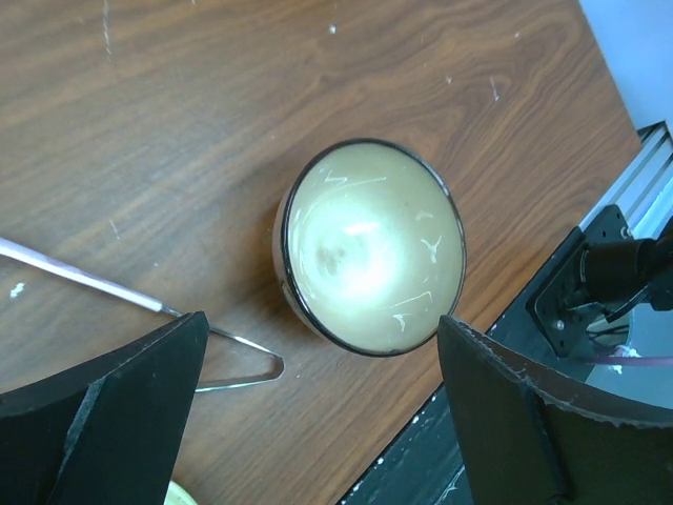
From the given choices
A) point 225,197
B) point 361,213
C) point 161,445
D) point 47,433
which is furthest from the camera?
point 361,213

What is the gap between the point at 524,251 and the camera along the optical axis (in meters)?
0.404

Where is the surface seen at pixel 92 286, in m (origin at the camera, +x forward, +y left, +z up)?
(0.225, 0.139, -0.017)

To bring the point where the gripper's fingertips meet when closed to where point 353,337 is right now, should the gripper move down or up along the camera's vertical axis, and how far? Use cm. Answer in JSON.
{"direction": "down", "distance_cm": 2.4}

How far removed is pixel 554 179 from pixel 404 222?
24.0 cm

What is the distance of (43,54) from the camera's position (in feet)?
0.740

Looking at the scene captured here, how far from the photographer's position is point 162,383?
10.9cm

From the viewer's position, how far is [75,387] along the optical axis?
80 mm

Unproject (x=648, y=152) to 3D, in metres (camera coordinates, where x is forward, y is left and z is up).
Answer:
(0.547, -0.412, 0.140)

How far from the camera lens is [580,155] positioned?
0.470m

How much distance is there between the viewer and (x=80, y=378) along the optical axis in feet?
0.281

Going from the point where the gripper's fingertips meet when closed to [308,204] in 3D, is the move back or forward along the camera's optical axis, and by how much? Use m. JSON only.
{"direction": "forward", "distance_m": 0.110}

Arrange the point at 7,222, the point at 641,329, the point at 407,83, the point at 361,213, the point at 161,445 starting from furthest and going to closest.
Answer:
the point at 641,329, the point at 407,83, the point at 361,213, the point at 7,222, the point at 161,445

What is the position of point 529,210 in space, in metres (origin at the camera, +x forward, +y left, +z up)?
(0.414, -0.189, 0.045)

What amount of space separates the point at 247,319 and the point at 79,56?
7.21 inches

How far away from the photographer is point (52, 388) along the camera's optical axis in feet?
0.261

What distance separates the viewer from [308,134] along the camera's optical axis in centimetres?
30.1

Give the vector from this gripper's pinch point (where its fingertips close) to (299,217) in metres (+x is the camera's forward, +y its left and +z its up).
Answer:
(0.097, 0.018, 0.047)

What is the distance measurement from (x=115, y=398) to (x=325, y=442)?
22.2cm

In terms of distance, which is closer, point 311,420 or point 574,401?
point 574,401

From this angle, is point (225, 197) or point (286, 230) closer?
point (286, 230)

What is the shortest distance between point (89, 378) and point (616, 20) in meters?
0.695

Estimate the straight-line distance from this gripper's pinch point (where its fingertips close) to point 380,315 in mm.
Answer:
136

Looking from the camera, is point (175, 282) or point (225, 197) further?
point (225, 197)

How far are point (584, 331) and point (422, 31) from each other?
0.337 m

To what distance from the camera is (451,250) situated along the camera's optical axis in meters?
0.277

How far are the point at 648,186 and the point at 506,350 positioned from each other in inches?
22.39
